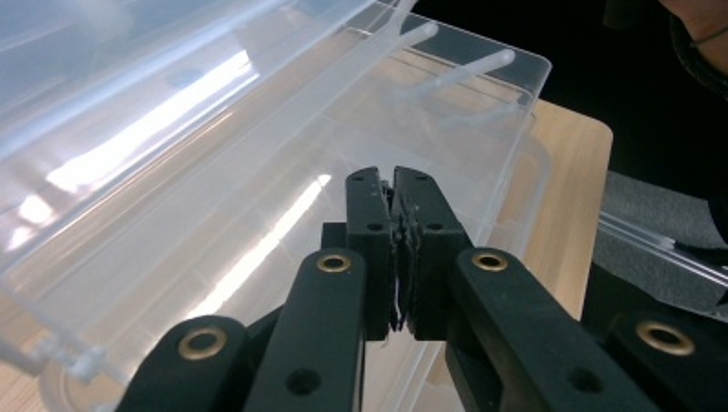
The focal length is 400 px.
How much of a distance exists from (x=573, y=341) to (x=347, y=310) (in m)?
0.034

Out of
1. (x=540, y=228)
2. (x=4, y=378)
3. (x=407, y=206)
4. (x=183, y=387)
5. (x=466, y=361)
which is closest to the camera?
(x=183, y=387)

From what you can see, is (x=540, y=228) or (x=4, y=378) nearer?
(x=4, y=378)

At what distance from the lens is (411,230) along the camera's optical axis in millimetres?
92

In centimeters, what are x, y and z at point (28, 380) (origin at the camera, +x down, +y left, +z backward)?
(11.8, 22.7, -26.2)

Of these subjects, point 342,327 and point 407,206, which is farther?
point 407,206

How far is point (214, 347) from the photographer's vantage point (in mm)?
60

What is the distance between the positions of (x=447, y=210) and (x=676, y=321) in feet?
0.151

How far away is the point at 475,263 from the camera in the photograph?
0.254 feet

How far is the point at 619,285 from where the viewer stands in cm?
45.6

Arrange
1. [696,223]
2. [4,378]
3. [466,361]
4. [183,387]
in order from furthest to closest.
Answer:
1. [696,223]
2. [4,378]
3. [466,361]
4. [183,387]

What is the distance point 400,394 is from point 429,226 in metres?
0.234

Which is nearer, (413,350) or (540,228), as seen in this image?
(413,350)

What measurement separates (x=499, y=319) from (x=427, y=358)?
256mm

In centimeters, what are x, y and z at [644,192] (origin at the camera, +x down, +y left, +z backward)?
(-4.6, -94.2, -133.1)

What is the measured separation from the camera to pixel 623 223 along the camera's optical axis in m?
1.234

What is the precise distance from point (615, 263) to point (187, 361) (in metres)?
1.350

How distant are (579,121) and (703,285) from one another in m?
0.977

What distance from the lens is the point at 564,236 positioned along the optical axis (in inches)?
15.56

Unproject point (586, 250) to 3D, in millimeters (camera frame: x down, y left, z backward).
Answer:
(44, -217, -387)

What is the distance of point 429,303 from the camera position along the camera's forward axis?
8.8cm

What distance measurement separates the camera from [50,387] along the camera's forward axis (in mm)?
177

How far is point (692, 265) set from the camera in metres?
1.160
